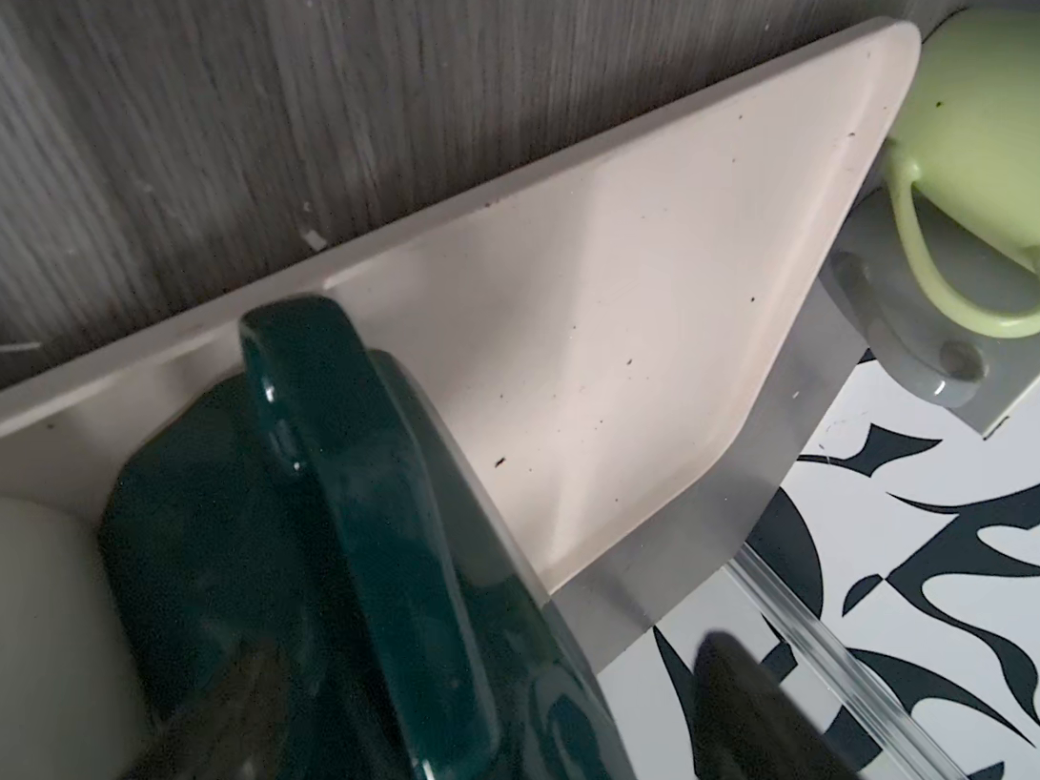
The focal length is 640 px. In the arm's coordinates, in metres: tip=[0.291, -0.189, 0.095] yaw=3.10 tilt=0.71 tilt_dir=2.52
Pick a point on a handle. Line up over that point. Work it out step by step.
Handle: pixel (334, 424)
Where the gripper would land: (456, 644)
Gap right in the image ≈ -0.001 m
Gap up in the image ≈ 0.017 m
Image right, in the arm's axes = (cos(yaw), sin(yaw)) = (cos(3.10), sin(3.10)) = (-0.999, 0.042)
Image up, in the arm's axes = (-sin(yaw), cos(yaw)) = (-0.042, -0.999)
Move = gap right · image right + gap up · image up = -0.001 · (-0.999, 0.042) + 0.017 · (-0.042, -0.999) = (0.000, -0.017) m
New position = tip + move = (0.291, -0.189) + (0.000, -0.017) = (0.291, -0.206) m
Length of the move = √(0.000² + (-0.017)²) = 0.017 m
Lined up before the move (within 0.02 m)? 0.017 < 0.02, so yes
